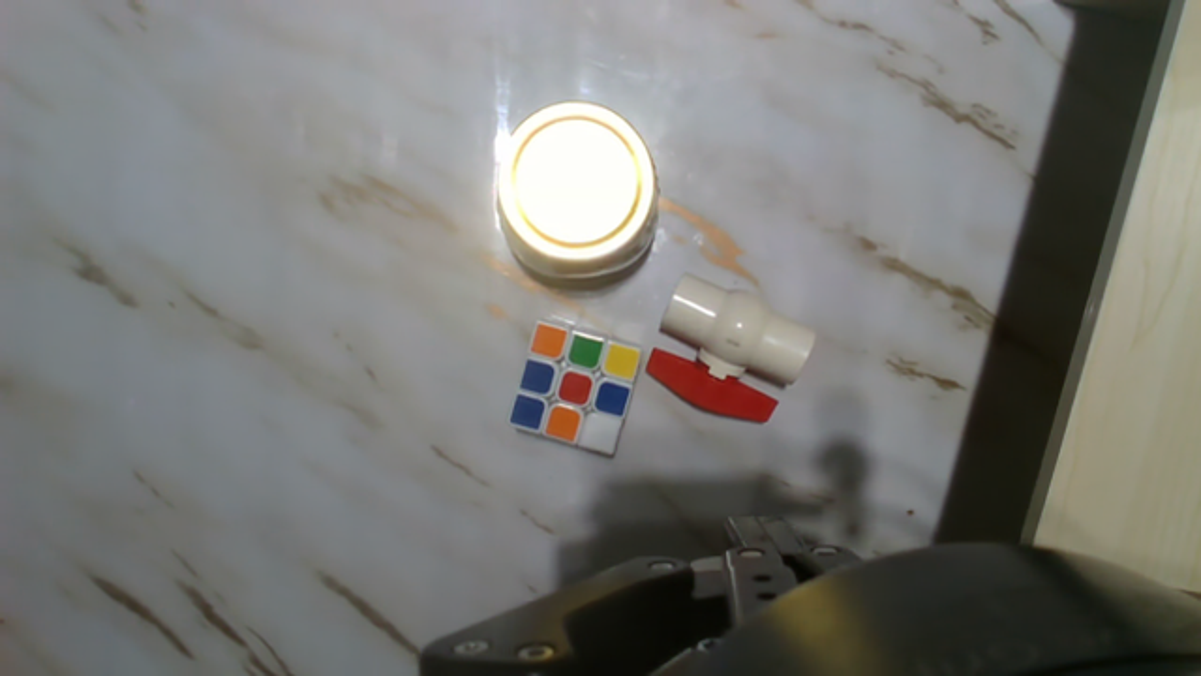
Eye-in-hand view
If pixels are streamed from the bottom row upward, does the red handle arrive before the gold-lidded jar?
Answer:
yes
Which has less clearance from the photo's top edge, the gold-lidded jar or the red handle?
Answer:
the gold-lidded jar
